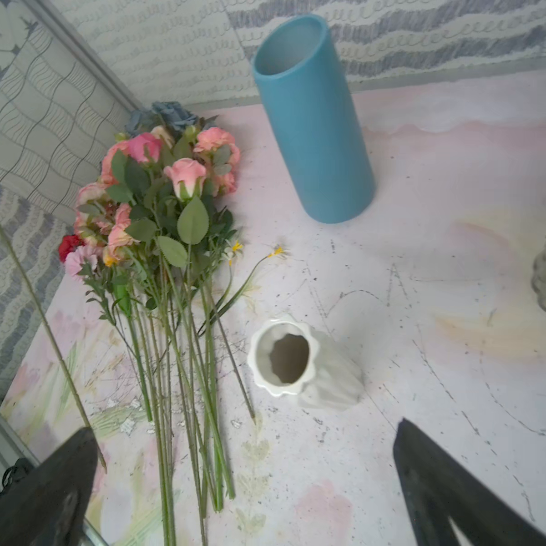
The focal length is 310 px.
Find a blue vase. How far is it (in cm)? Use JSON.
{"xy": [332, 192], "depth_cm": 36.2}
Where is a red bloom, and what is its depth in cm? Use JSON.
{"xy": [71, 241], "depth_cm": 62.9}
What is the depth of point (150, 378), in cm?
47.2
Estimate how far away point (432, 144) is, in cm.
40.0
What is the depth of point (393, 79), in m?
0.481
